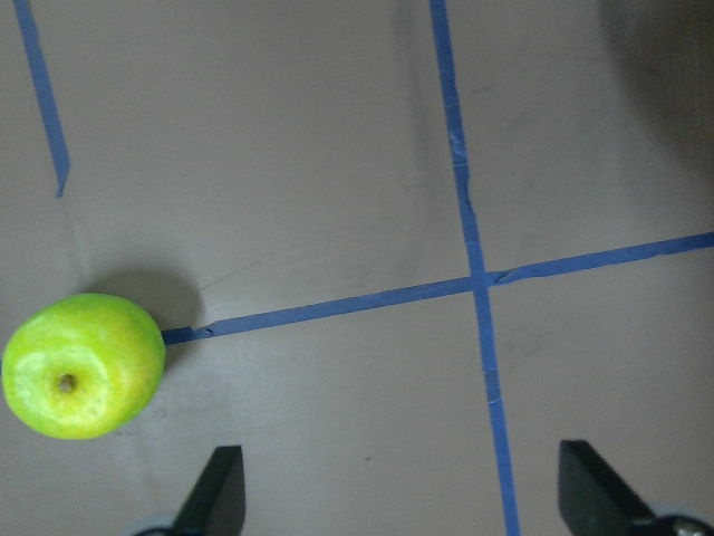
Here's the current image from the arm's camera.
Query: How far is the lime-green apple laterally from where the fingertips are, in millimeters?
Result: left by 158
